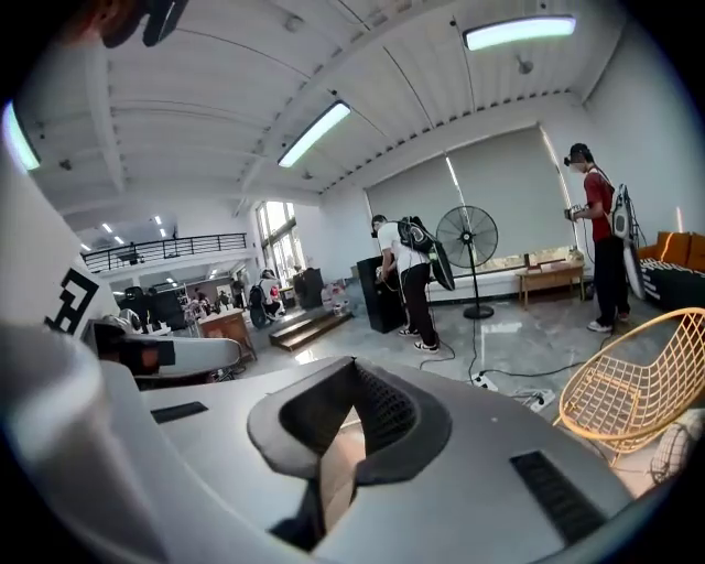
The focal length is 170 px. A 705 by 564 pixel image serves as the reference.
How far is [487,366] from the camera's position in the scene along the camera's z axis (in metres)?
1.02

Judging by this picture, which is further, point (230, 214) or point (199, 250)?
point (230, 214)

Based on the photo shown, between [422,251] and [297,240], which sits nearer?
[422,251]

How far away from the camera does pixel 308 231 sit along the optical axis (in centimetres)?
456.3

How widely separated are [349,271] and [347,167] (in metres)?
2.29

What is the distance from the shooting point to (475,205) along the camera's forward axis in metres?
2.27

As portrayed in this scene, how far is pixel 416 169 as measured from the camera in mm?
2733

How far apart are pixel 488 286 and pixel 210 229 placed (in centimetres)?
935.7

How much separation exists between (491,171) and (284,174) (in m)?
3.64

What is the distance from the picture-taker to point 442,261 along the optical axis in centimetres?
133.4

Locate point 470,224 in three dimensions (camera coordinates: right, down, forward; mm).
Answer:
(1503, -654, 1849)

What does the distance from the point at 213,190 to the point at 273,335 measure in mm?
2663

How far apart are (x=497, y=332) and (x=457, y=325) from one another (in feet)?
1.67

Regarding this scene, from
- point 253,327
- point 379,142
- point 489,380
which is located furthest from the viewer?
point 253,327

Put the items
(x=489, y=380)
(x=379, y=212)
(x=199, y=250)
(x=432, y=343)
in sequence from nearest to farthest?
(x=489, y=380) < (x=432, y=343) < (x=379, y=212) < (x=199, y=250)

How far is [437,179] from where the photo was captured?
2553mm

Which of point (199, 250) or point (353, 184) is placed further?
point (199, 250)

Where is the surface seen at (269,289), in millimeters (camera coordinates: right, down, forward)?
(-1766, 300, 3220)

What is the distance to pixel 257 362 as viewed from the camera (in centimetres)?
198.6

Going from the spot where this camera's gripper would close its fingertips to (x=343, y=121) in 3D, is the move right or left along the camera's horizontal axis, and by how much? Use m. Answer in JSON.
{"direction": "left", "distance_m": 0.151}

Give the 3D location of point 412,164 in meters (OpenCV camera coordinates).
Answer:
(1.112, -2.115, 2.764)

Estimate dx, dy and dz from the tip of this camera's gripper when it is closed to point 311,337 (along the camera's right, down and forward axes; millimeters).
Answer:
(-694, 965, 2438)

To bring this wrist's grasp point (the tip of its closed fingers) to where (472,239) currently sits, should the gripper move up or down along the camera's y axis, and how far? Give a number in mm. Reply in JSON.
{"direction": "up", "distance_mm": 508}

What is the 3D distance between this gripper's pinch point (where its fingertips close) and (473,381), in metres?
1.37

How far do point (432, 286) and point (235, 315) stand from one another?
10.339 feet

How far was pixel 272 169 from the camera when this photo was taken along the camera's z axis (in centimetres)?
246.2

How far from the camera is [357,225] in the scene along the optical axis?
360.8cm
